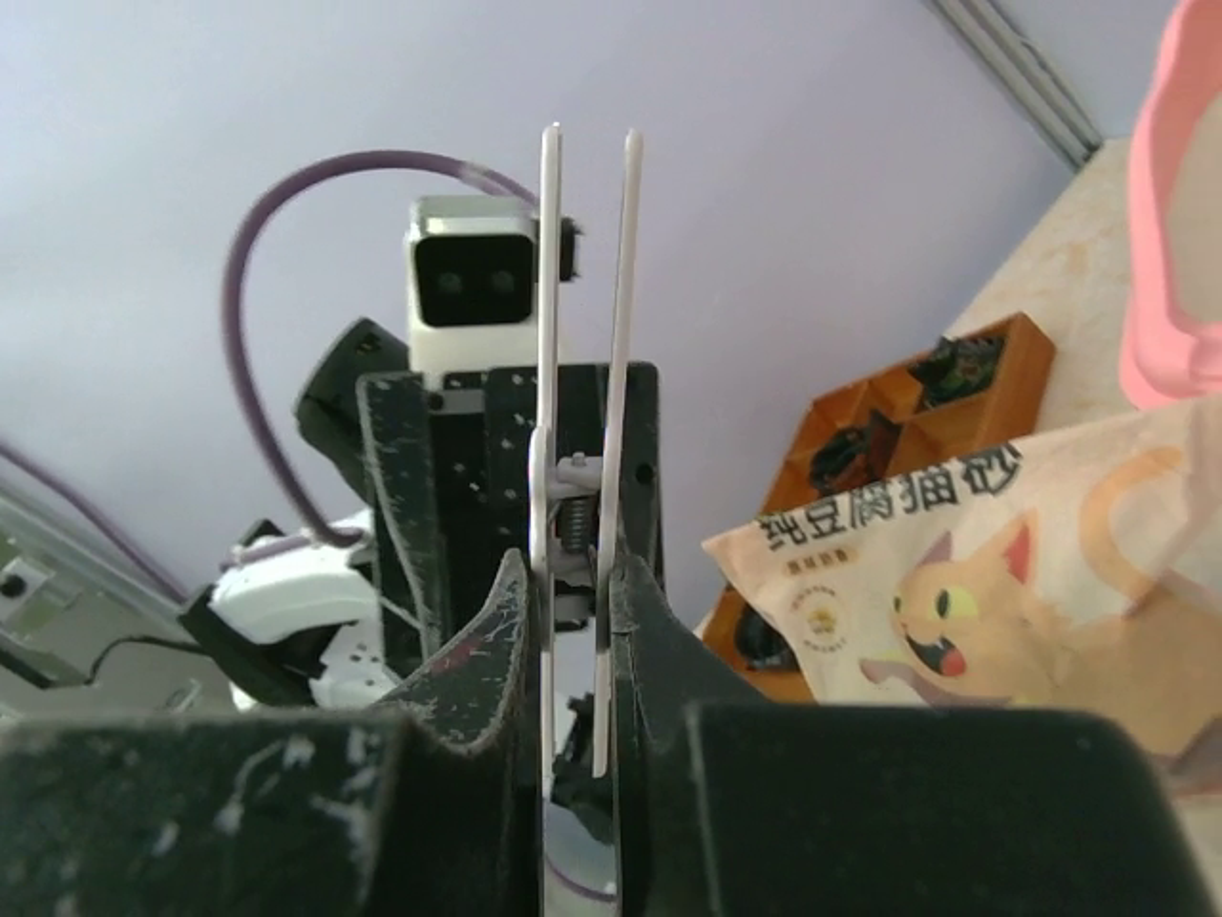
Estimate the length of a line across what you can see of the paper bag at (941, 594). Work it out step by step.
Real size ≈ 23.0 cm
Opposite edges: (741, 594), (1209, 594)
Size in pixels = 1209 - 741 = 468 px
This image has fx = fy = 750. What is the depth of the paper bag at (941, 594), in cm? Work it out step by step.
Depth = focal length * real size / size in pixels = 750 * 23.0 / 468 = 36.9 cm
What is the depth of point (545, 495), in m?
0.137
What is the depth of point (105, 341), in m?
0.722
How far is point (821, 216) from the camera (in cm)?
80.9
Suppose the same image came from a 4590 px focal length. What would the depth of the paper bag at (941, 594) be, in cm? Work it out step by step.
Depth = focal length * real size / size in pixels = 4590 * 23.0 / 468 = 225.6 cm
